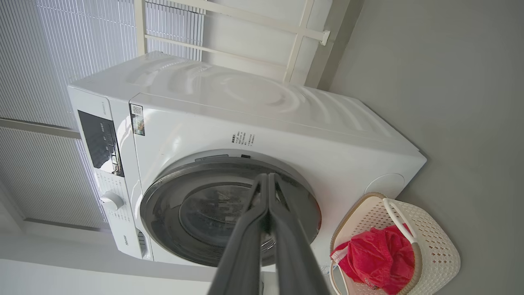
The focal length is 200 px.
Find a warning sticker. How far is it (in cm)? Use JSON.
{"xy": [242, 138], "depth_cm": 41.2}
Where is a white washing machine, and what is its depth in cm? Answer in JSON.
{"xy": [193, 125], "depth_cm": 39.1}
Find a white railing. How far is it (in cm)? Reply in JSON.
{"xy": [299, 30], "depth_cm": 103.5}
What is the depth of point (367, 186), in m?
0.485
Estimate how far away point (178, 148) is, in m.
0.413
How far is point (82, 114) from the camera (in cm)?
36.4
